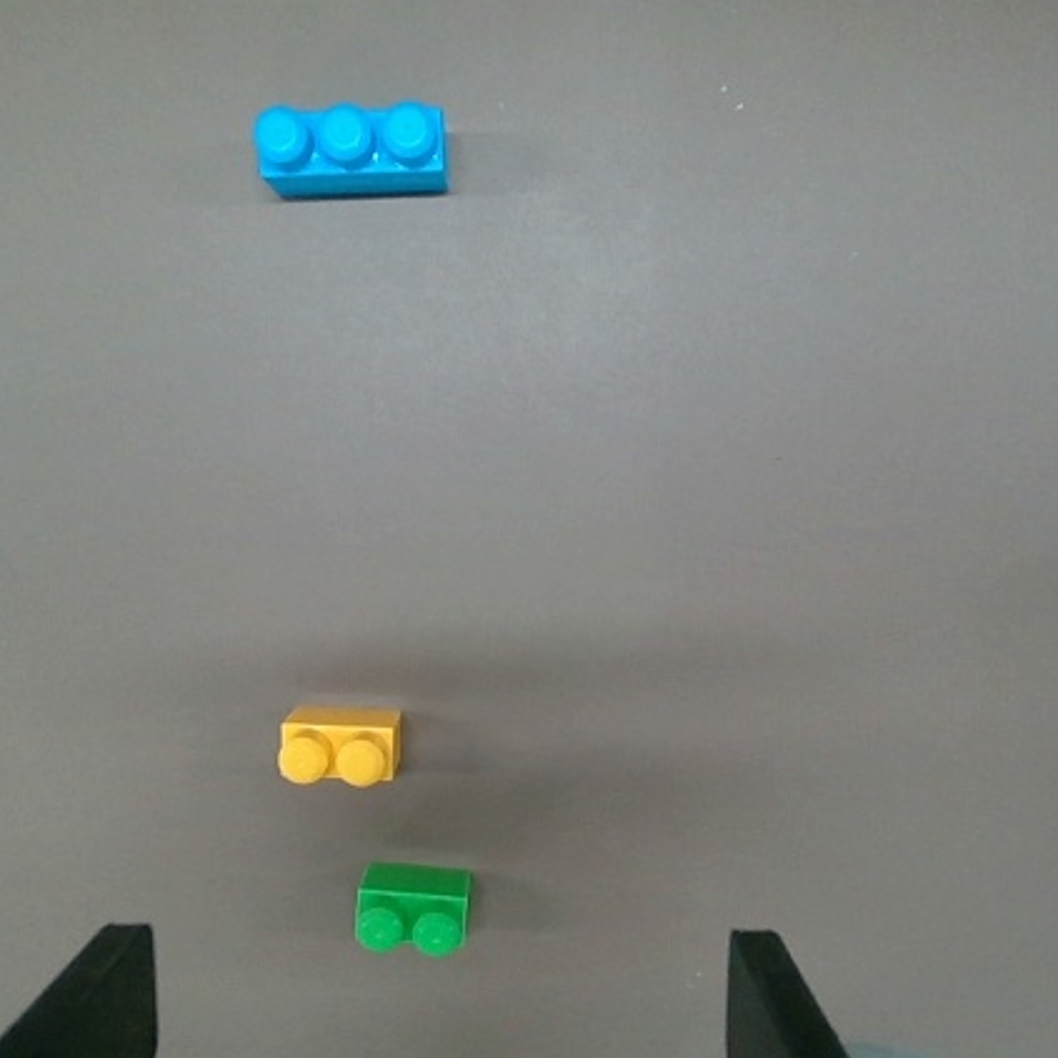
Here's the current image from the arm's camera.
Q: In image coordinates, must the green brick located at <413, 904> move up or down to reach the yellow block located at <326, 741>?
A: up
Q: In the robot's view, is the green brick located at <413, 904> narrower than 0.02 m? Answer yes or no.
A: no
Q: Assuming the camera doesn't move, which way should the yellow block located at <326, 741> be pushed sideways so it sits in the horizontal centre of the image?
A: right
